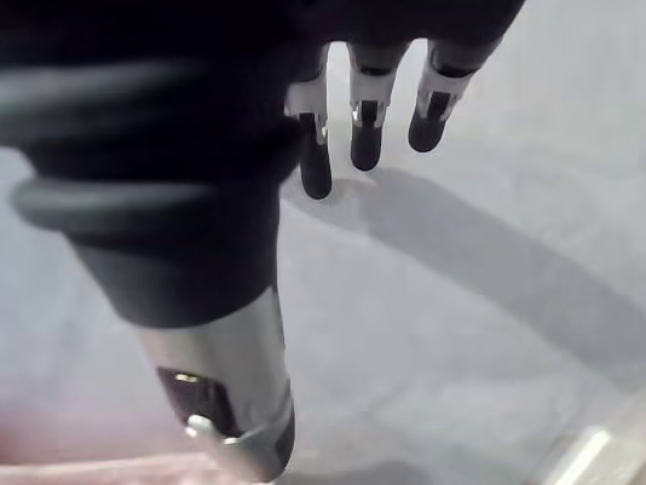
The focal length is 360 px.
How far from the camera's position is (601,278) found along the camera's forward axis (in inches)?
8.33

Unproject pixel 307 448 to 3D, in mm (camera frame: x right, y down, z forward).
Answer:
(-8, 107, 190)

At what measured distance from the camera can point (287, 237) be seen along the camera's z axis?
0.148 m

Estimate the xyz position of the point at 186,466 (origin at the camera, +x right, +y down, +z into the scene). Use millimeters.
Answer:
(-64, 106, 170)

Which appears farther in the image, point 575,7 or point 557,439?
point 557,439

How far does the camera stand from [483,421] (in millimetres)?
226

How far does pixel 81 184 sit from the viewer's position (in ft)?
0.150

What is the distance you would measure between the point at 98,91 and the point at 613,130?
8.54 inches

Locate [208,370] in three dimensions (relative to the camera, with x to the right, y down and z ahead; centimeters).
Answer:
(-1.9, 2.2, 6.1)

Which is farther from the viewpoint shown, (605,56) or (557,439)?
(557,439)

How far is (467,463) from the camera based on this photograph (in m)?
0.237

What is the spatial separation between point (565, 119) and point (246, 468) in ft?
0.611

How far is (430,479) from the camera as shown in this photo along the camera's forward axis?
231 millimetres

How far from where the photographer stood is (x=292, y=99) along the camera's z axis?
0.386 ft

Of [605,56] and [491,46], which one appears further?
[605,56]

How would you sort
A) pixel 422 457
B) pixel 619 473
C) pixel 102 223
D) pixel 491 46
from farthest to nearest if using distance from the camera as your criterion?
pixel 619 473 → pixel 422 457 → pixel 491 46 → pixel 102 223

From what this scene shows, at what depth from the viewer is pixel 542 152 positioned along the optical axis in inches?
6.71

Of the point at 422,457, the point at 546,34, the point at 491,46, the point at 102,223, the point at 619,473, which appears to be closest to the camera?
the point at 102,223

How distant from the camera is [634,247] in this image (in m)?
0.210

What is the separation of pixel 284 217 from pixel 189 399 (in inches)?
3.52

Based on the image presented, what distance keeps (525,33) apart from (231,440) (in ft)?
0.575

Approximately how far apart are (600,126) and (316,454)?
21.5 centimetres

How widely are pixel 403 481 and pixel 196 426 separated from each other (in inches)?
8.15
